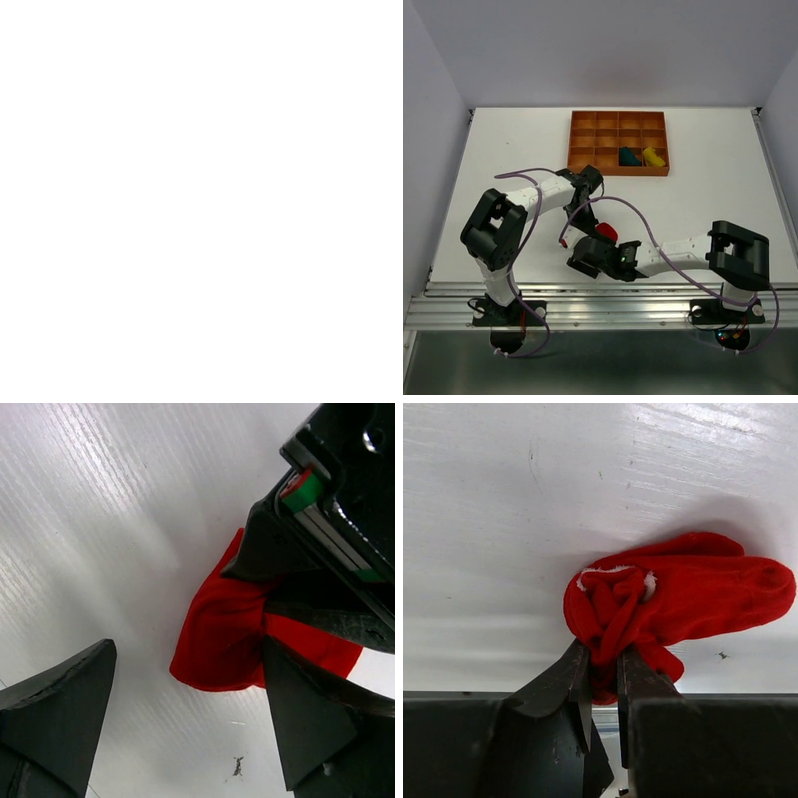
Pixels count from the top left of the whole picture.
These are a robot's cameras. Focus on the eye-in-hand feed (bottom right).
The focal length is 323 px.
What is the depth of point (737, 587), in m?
0.142
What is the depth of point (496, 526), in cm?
11.8
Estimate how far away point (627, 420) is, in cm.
9.2
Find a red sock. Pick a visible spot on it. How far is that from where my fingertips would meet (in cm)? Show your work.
Where the fingertips would meet: pixel (606, 640), depth ≈ 14.9 cm
Red sock: pixel (683, 591), depth ≈ 14.0 cm
Forward = object depth − fingertip depth = 14.0 − 14.9 = -0.9 cm
Right of the fingertips ≈ 3.4 cm
Down from the fingertips ≈ -2.2 cm
Total distance = √(forward² + right² + down²) = √((-0.9)² + 3.4² + (-2.2)²) = 4.1 cm
